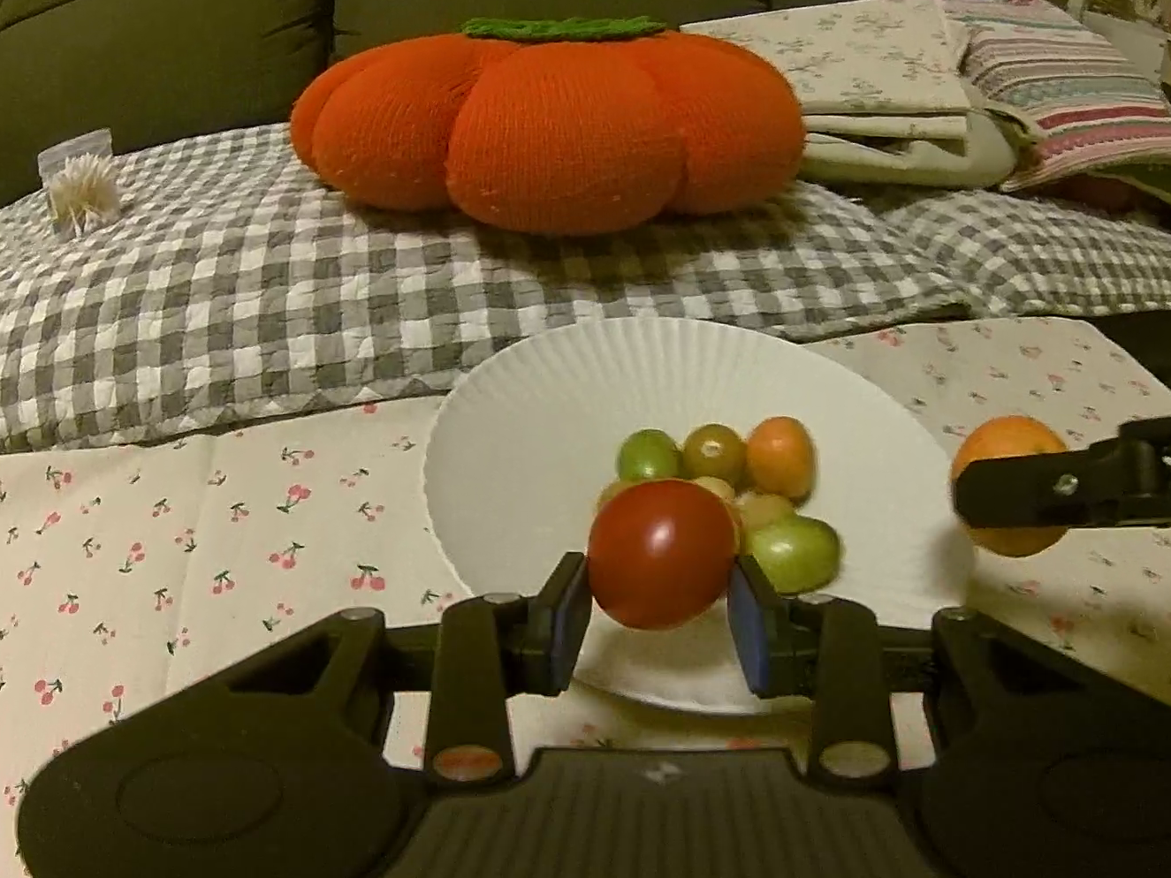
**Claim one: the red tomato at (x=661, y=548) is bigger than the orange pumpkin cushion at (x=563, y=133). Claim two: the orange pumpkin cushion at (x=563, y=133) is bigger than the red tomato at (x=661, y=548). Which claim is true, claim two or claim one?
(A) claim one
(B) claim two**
B

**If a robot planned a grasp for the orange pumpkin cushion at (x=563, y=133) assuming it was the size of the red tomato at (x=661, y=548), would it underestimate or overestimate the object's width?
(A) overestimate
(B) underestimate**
B

